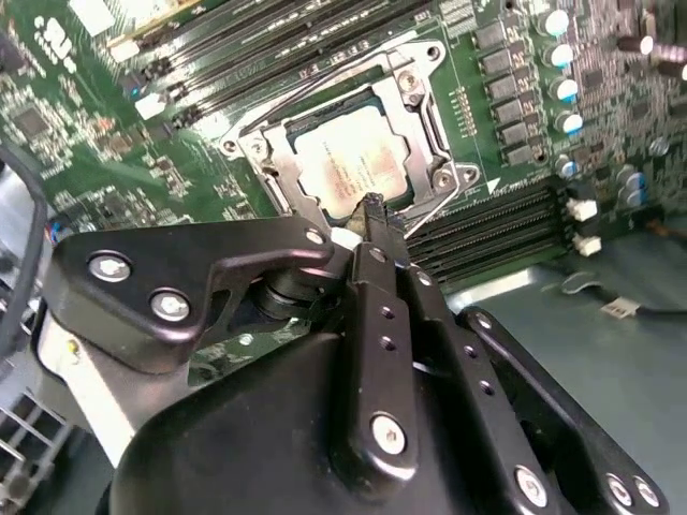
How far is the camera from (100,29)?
0.16 meters

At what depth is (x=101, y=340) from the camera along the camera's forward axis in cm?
6.8

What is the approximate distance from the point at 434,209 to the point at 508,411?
12.5 cm

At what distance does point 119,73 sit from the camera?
17.3 cm

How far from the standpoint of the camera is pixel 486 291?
226 millimetres

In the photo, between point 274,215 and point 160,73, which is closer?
point 160,73

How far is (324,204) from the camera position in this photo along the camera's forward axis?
196 millimetres

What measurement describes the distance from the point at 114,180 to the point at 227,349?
11.3cm

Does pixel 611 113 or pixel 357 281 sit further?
pixel 611 113

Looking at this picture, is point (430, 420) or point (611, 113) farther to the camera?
point (611, 113)

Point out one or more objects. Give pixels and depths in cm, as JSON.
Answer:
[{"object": "cpu", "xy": [349, 165], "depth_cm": 18.5}]

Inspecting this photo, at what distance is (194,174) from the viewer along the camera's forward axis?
0.643ft

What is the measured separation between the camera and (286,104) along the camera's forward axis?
17.7cm

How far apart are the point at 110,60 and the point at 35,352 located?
0.14 m

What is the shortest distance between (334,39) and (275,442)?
15.2cm

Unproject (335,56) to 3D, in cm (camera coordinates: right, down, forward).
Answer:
(-0.2, -7.9, 16.8)

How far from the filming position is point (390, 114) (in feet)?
0.57

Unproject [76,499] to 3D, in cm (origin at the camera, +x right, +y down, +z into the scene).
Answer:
(-14.3, 13.2, 22.8)
